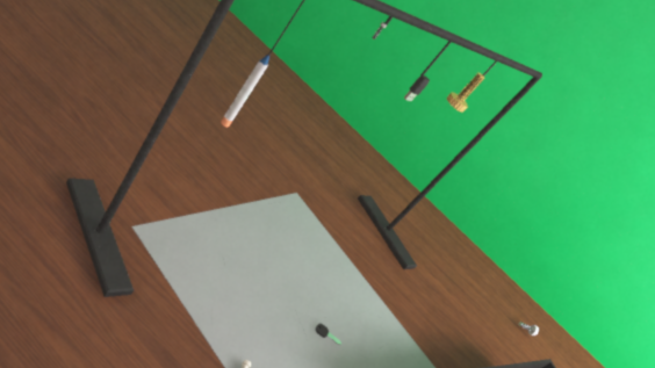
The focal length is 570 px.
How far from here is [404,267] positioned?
3.112 ft

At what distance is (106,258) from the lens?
0.60m

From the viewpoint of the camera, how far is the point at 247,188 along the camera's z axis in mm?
857

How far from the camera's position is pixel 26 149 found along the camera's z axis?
2.153ft

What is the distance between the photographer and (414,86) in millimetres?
692

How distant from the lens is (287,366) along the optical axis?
65.5cm

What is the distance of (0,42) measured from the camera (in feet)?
2.50

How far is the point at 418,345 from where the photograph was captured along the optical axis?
2.728 ft

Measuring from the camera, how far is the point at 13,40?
30.74 inches
